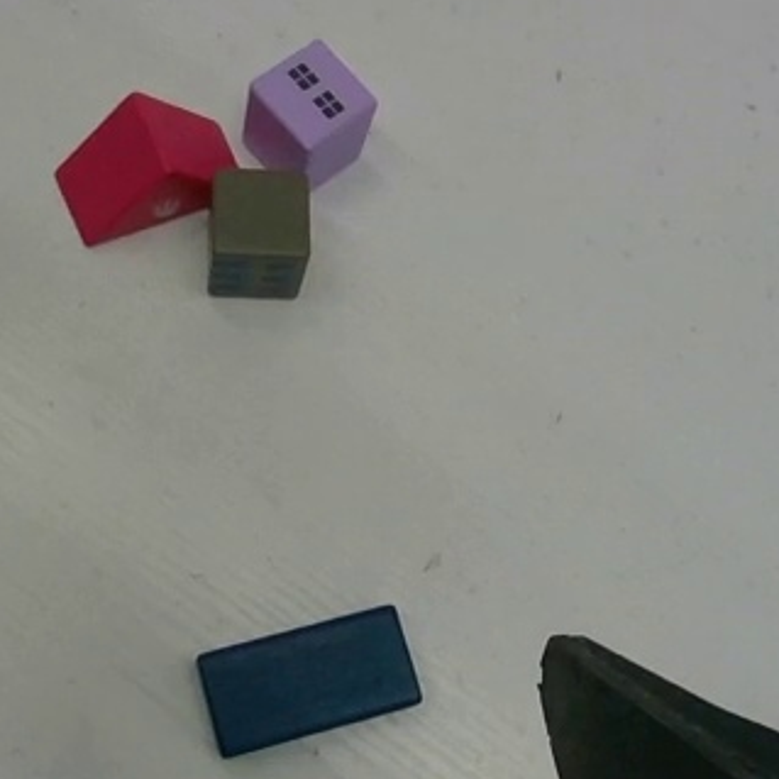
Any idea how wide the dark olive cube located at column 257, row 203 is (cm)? Somewhere near 2.9 cm.
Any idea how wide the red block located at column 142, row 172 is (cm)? Somewhere near 3.6 cm.
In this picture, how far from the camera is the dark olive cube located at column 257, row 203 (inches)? It's roughly 11.2 in from the lens.
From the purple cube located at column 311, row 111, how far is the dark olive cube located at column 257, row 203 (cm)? Straight line: 3.6 cm.
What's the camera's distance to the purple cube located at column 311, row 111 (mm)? It's 293 mm away.
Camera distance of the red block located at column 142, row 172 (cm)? Its depth is about 28.9 cm.
